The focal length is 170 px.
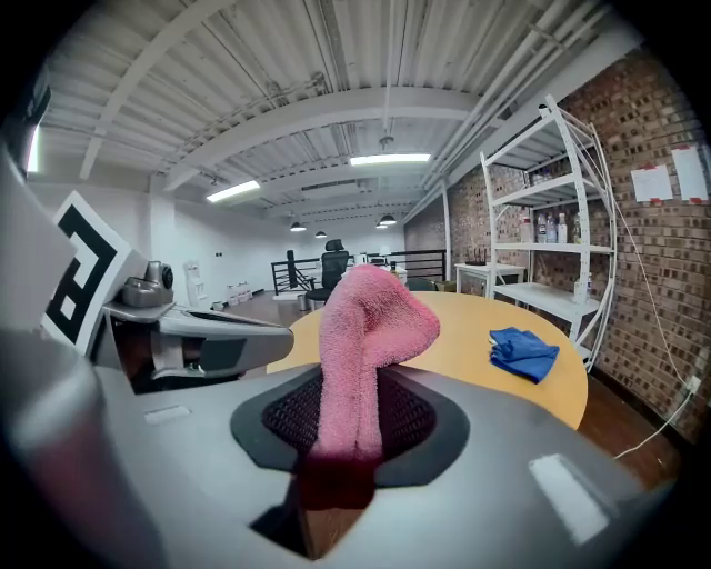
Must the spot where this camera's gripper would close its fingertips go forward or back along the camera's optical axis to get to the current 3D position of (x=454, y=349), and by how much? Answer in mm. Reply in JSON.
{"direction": "forward", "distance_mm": 285}

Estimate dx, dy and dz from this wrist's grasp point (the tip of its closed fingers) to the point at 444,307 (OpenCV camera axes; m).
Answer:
(0.422, 0.073, 0.594)

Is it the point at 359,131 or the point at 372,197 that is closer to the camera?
the point at 359,131

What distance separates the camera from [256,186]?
8.129ft

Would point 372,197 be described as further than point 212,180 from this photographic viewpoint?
Yes

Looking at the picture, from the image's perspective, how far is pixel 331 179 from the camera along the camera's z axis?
3334mm

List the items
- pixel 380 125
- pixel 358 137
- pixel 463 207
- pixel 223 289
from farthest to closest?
pixel 223 289 > pixel 463 207 > pixel 358 137 > pixel 380 125

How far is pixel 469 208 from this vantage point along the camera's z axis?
2.56 metres

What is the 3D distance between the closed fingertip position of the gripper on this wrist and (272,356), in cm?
5.3

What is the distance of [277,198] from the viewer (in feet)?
15.16

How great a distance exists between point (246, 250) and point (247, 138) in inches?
149.98

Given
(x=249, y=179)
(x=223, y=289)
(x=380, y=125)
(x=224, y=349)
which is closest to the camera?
(x=224, y=349)

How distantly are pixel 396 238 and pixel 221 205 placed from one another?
17.586ft

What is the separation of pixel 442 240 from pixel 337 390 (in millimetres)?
4559

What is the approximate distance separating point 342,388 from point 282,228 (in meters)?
7.10

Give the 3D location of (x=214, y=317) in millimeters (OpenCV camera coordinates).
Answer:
(-129, 35, 128)

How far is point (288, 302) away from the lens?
3995 millimetres

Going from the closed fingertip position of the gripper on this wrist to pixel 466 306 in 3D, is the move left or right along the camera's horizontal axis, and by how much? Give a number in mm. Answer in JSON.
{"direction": "right", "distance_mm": 520}

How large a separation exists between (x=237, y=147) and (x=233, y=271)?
3526 millimetres

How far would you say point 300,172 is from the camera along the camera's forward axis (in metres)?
3.32

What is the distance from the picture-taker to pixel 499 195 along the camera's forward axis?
68.61 inches

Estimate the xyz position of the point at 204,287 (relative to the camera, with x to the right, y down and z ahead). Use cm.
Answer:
(-351.5, 18.2, 320.7)

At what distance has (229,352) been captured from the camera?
8.3 centimetres

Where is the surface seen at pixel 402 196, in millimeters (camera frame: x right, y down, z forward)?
(1486, -2521, 4652)

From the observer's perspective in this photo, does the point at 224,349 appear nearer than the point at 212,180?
Yes

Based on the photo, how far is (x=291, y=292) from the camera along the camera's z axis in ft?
14.78

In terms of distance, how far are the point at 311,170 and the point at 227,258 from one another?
126.65 inches
